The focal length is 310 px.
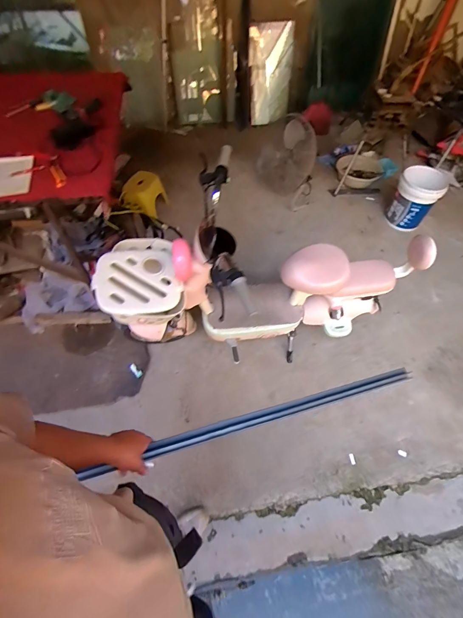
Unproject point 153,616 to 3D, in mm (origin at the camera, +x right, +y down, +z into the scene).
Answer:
(-85, 335, 340)

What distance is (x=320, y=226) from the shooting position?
7.610 feet

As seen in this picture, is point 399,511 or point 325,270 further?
point 399,511

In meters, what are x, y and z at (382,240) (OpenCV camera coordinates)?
(1.121, -0.505, 2.306)

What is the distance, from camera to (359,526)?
4.494ft

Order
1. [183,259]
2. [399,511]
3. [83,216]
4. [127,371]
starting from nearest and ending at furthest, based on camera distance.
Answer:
[183,259] < [399,511] < [127,371] < [83,216]

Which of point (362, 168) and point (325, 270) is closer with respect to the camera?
point (325, 270)

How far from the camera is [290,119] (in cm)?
221.9

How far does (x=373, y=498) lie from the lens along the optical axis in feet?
4.613

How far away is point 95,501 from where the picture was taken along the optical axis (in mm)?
329

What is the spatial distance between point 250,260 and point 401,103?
1.531 meters

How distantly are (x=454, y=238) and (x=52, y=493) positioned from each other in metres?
2.658

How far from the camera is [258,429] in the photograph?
150.5 cm

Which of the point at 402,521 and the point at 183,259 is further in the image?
the point at 402,521

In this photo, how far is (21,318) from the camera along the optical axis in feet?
6.321

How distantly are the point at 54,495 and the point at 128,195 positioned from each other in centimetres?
226.8

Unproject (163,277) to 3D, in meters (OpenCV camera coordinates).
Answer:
(-0.273, -0.127, 1.249)

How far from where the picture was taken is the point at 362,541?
53.32 inches

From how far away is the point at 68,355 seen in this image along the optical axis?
70.69 inches

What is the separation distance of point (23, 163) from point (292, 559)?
2091mm

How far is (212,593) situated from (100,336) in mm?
1340

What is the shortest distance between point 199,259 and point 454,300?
1764mm

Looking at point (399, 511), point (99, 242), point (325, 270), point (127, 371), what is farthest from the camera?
point (99, 242)
